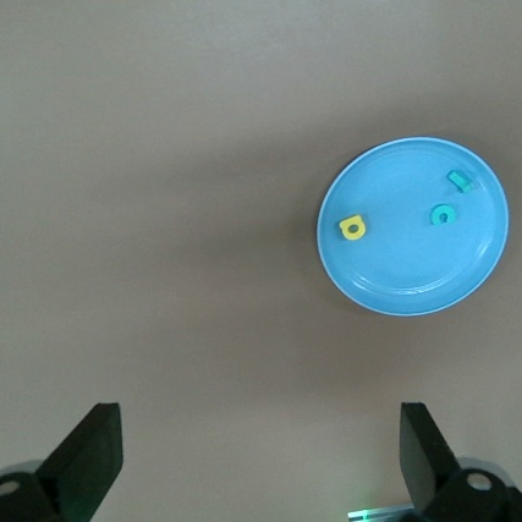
In the photo, the blue plate near x=405, y=265 is found to the right of the gripper.
The distance from the camera to the blue plate near x=405, y=265 is 53 cm.
